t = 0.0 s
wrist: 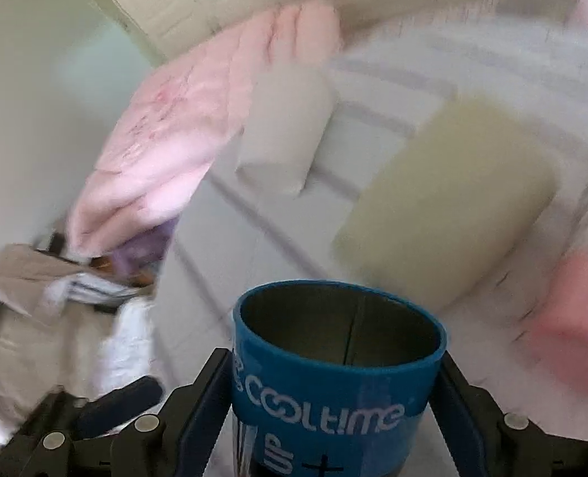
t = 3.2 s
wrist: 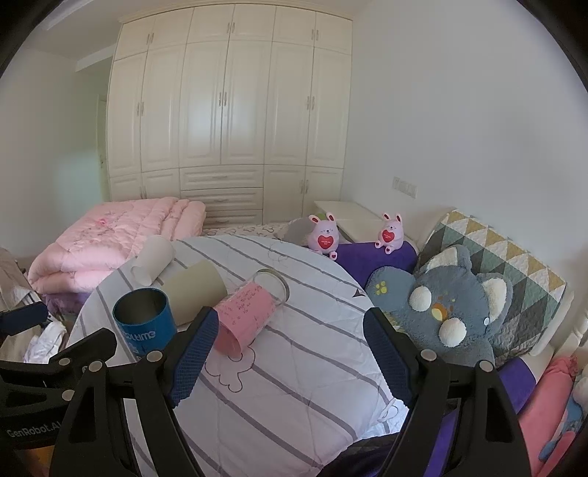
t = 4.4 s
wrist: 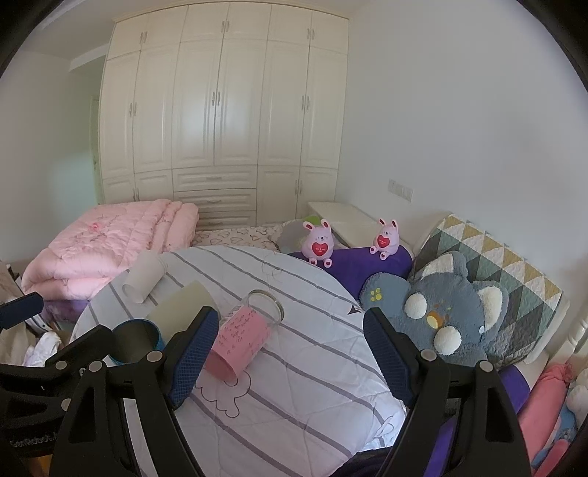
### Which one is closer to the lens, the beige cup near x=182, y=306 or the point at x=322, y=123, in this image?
the beige cup near x=182, y=306

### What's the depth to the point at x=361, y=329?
about 35.6 centimetres

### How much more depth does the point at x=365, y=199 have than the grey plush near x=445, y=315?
about 114.2 centimetres

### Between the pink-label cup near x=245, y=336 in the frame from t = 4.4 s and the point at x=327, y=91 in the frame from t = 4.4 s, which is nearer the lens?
the pink-label cup near x=245, y=336 in the frame from t = 4.4 s

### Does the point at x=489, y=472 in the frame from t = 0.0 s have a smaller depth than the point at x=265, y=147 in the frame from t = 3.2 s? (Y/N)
Y

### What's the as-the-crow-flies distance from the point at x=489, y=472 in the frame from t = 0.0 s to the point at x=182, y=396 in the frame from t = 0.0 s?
about 7.9 centimetres

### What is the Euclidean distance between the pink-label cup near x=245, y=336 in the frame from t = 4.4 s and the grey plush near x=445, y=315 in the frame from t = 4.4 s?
about 64.0 centimetres

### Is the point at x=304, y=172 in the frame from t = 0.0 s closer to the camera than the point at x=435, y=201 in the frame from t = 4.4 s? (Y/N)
Y

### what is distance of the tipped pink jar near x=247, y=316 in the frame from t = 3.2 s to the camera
about 26.9 centimetres

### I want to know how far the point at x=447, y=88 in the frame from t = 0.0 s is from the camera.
about 25.3 centimetres

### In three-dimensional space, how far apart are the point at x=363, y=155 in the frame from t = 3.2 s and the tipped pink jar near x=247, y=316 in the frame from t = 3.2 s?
about 185.7 centimetres

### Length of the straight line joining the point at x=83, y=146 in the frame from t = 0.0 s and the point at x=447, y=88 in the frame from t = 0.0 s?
about 310.5 centimetres

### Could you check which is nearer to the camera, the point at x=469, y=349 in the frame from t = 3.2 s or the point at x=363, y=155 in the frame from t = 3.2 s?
the point at x=469, y=349 in the frame from t = 3.2 s

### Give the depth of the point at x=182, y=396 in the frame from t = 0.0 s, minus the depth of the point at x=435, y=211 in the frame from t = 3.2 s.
-96.9 centimetres

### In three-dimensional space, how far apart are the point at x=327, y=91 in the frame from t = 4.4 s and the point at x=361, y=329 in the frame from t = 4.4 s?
about 217.4 centimetres

